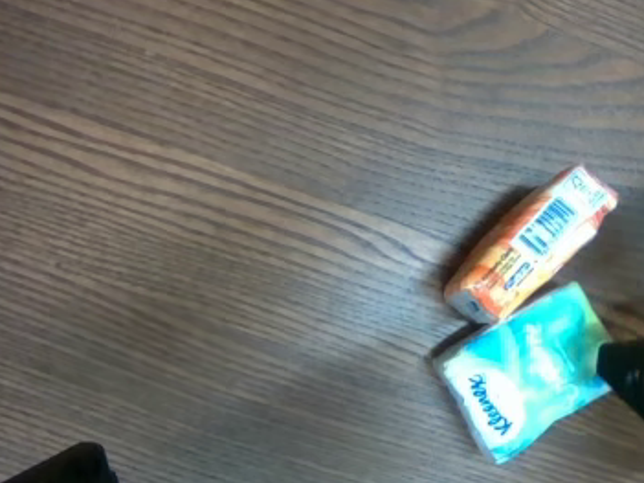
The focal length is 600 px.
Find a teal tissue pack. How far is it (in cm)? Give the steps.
Pixel: (518, 370)
Edges: (462, 413), (606, 332)
Apparent size = sqrt((606 - 462)^2 + (413 - 332)^2) = 165 px
Actual size: about 7.5 cm
Depth = focal length * actual size / apparent size = 600 * 7.5 / 165 = 27.3 cm
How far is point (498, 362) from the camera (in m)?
0.26
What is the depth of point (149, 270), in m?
0.27
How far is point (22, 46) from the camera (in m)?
0.27
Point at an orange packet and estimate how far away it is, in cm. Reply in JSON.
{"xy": [545, 228], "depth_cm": 24.7}
